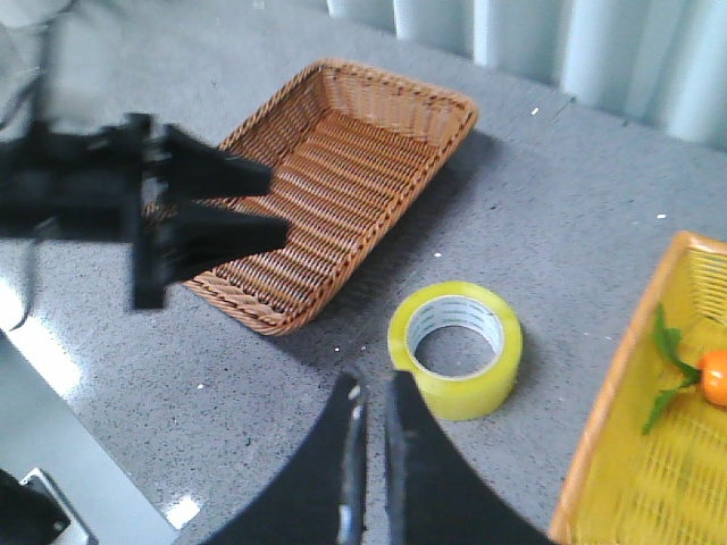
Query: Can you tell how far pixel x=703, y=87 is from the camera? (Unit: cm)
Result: The distance from the camera to pixel x=703, y=87 is 57.9 centimetres.
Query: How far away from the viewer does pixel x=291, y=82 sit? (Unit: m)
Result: The distance from the camera to pixel x=291, y=82 is 0.690 metres.
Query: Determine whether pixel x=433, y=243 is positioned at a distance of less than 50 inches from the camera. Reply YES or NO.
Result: YES
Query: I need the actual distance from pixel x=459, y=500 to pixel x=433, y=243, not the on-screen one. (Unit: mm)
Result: distance from pixel x=459, y=500 to pixel x=433, y=243 is roughly 523 millimetres
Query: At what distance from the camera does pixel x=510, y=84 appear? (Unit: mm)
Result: In camera coordinates, pixel x=510, y=84 has a depth of 718 millimetres.
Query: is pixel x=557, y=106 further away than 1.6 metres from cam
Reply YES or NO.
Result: NO
